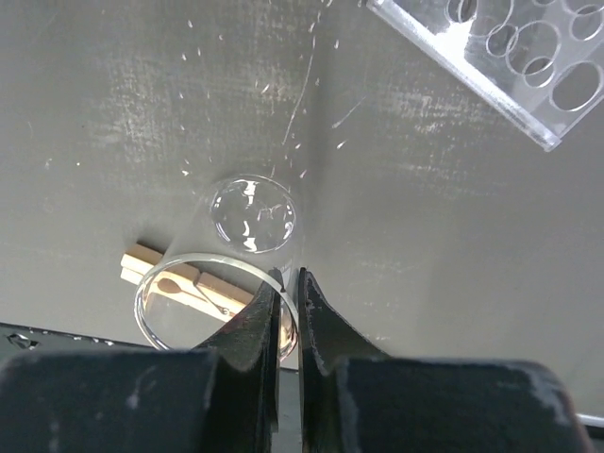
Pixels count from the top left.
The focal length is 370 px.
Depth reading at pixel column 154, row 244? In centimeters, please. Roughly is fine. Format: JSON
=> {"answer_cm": 20}
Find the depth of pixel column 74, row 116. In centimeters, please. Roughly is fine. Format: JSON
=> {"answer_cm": 17}
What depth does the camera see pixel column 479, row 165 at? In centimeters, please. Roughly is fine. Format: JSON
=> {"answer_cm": 16}
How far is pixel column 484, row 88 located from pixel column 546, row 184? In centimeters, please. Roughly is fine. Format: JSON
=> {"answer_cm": 5}
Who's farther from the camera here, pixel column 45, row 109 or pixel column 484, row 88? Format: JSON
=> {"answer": "pixel column 45, row 109"}
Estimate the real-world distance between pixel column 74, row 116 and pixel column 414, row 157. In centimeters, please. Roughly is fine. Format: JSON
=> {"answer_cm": 16}
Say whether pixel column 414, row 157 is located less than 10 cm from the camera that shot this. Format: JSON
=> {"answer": false}
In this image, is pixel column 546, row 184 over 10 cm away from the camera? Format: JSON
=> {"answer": true}
